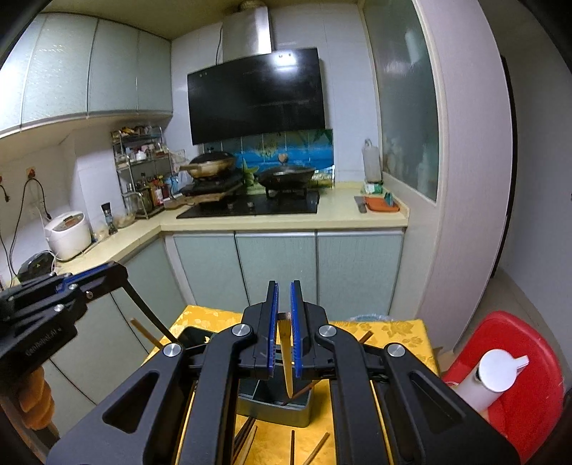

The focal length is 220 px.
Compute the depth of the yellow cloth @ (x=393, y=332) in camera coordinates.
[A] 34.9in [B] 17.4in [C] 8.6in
[B]
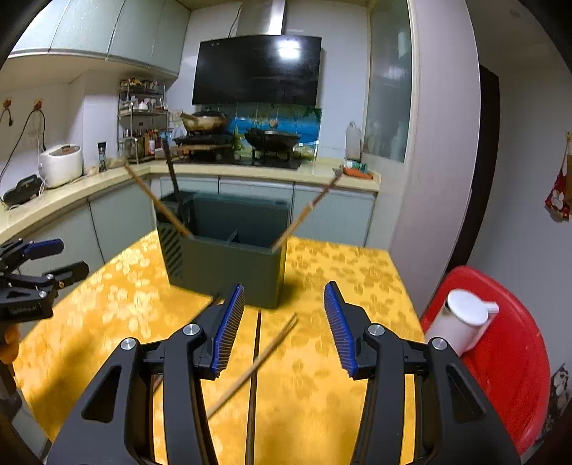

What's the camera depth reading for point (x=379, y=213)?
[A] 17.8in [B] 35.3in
[B]
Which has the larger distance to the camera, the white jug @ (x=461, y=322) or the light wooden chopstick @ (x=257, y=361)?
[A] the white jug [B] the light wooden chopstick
[A]
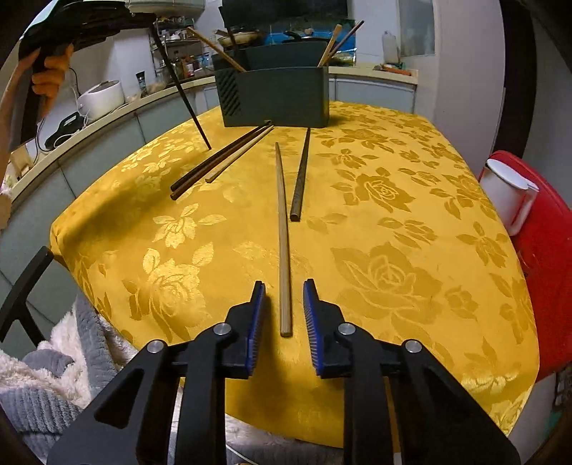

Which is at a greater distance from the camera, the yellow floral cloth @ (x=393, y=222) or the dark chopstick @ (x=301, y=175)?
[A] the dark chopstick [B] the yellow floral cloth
[A]
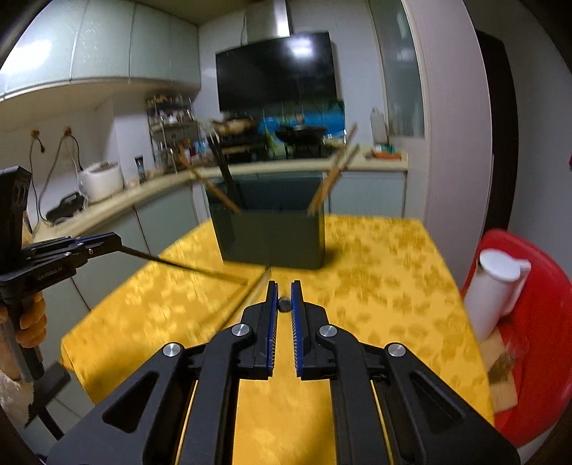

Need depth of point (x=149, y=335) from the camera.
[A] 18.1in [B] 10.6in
[B]
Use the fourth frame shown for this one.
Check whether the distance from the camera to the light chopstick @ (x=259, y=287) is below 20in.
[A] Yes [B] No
[A]
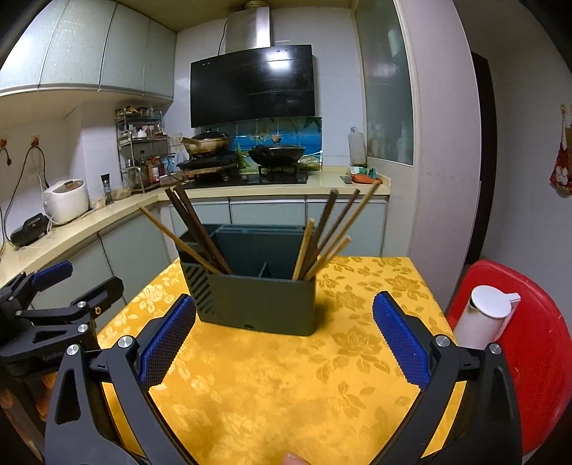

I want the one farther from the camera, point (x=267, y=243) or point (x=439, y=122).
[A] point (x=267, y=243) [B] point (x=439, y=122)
[B]
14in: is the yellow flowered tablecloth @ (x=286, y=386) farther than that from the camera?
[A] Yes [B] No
[B]
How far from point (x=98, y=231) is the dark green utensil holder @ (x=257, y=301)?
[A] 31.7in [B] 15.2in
[A]
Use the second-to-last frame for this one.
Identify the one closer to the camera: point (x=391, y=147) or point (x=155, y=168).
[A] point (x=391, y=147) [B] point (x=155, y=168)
[A]
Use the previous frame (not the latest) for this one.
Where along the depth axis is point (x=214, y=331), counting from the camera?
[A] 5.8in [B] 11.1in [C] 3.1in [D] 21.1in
[B]
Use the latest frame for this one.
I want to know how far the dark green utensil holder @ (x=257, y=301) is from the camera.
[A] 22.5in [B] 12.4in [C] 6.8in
[B]
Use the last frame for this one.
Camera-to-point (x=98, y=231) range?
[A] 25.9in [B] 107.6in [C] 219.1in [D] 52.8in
[A]
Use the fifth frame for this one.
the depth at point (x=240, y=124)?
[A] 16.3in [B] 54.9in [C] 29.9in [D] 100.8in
[B]
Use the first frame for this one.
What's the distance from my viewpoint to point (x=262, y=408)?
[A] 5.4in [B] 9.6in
[B]
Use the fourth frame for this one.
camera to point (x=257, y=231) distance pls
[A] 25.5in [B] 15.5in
[B]
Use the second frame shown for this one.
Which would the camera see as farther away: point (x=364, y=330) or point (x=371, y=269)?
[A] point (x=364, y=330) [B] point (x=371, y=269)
[B]
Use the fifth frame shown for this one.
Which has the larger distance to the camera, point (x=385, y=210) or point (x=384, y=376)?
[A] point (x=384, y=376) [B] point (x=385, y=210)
[B]
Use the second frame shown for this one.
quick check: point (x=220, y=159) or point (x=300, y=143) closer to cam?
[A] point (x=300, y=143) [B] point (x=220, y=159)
[B]
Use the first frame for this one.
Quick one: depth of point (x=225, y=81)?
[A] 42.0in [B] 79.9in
[A]
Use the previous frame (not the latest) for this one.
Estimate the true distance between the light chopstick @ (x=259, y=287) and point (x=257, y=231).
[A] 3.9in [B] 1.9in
[A]
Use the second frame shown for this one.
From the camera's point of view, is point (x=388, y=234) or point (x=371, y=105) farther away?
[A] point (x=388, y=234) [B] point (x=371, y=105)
[B]
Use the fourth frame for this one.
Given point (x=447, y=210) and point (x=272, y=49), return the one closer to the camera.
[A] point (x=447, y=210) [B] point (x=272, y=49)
[A]
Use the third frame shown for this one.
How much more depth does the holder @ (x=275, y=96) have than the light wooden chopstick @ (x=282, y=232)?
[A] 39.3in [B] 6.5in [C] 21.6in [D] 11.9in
[B]
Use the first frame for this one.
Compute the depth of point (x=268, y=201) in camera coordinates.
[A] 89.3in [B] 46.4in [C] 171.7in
[B]
